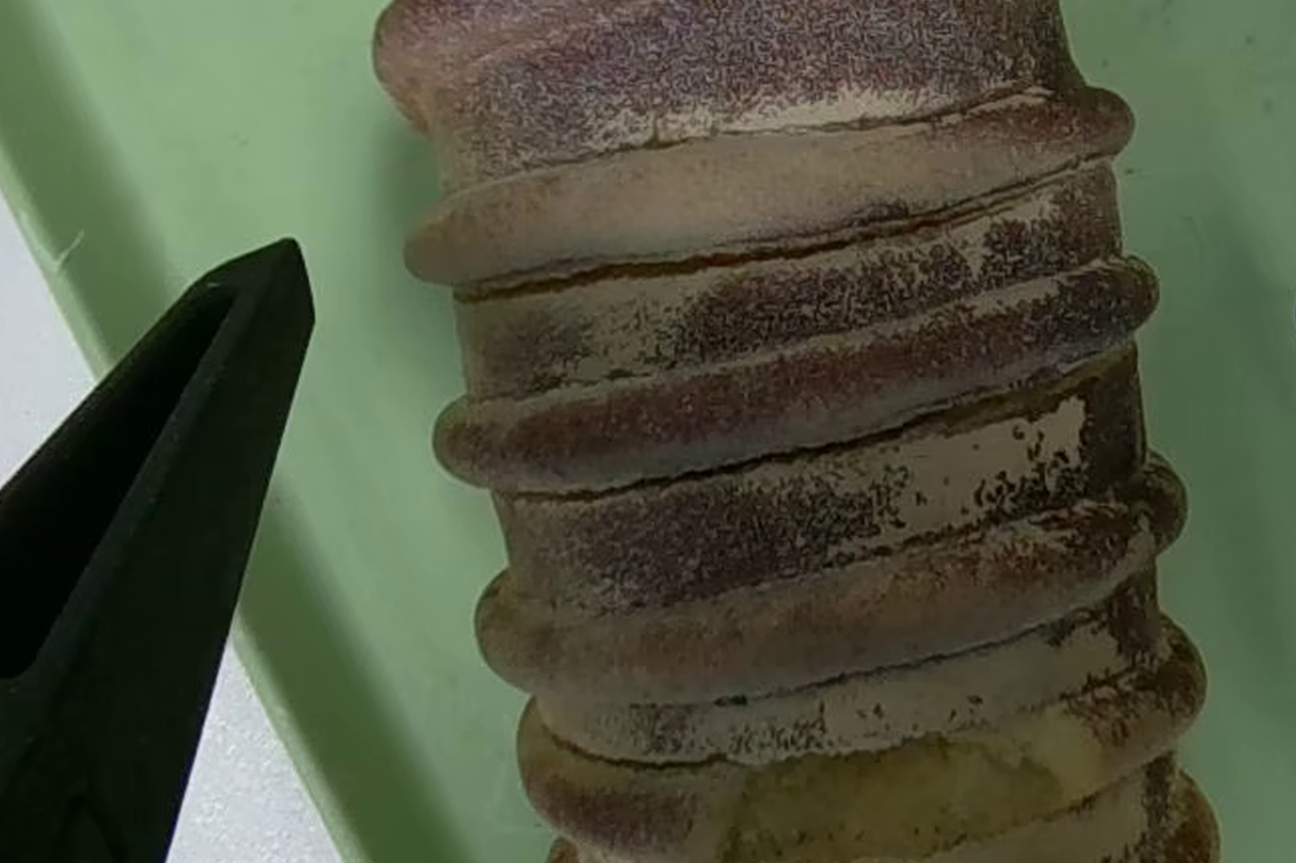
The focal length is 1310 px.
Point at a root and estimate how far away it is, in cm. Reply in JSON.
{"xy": [799, 412], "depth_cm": 10.9}
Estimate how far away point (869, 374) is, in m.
0.11
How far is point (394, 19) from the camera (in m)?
0.12
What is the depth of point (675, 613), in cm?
11.5
